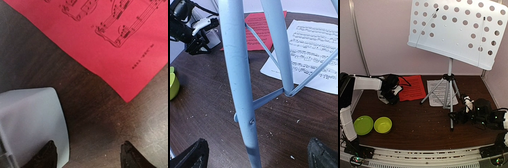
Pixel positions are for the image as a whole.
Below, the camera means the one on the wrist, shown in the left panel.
The TCP must translate sideways to align with the whitish metronome at pixel (22, 118), by 0.049 m left.
